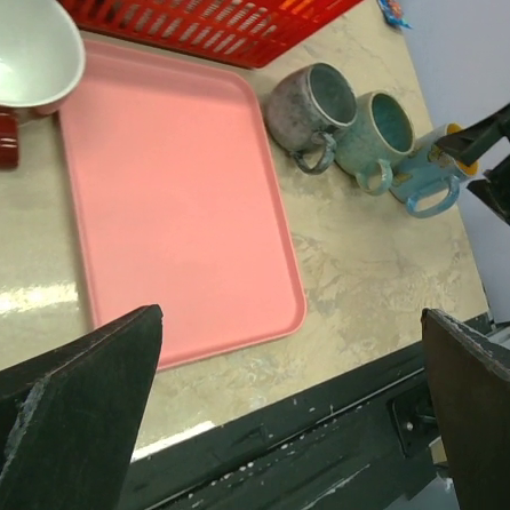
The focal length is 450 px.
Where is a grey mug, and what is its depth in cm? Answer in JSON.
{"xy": [311, 105], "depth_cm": 48.0}
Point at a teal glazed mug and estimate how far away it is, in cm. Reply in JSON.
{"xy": [380, 138], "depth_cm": 54.7}
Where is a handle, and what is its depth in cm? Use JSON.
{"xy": [451, 182], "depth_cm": 61.4}
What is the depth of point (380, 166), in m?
0.564
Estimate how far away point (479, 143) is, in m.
0.480
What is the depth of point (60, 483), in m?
0.088
